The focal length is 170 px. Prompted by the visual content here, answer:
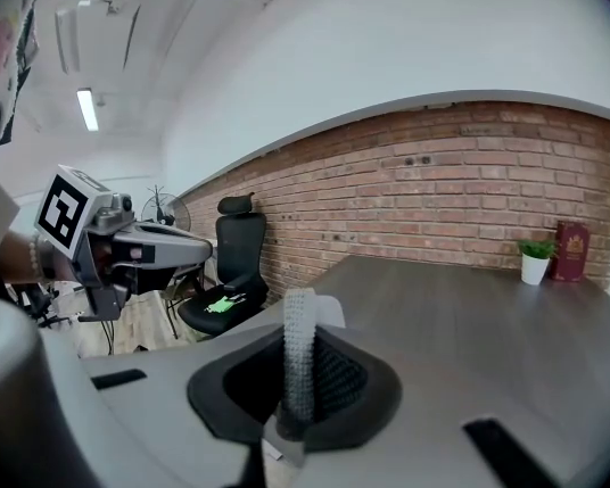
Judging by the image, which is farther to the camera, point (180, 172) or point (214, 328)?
point (180, 172)

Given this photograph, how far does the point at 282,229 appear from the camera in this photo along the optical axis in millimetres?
1217

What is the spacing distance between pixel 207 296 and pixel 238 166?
1138mm

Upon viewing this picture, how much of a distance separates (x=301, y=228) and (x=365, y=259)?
0.48m

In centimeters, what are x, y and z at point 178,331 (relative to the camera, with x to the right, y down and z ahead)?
(-124.7, 87.7, 135.6)

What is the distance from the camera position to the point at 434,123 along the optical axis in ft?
1.73

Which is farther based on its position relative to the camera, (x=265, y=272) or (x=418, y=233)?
(x=265, y=272)

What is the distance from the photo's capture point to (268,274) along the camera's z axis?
57.27 inches

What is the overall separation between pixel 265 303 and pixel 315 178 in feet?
4.01

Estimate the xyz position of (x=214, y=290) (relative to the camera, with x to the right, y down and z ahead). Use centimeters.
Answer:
(-71.8, 37.6, 124.6)

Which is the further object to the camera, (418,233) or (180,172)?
(180,172)

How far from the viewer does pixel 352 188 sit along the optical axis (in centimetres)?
83.7

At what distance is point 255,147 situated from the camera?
1027 mm

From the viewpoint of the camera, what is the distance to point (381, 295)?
0.49 meters

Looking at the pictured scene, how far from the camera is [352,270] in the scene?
70.8cm

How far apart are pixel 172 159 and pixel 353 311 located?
3.75 meters

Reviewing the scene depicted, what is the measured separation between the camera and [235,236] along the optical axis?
1283 millimetres

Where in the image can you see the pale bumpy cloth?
(297, 333)
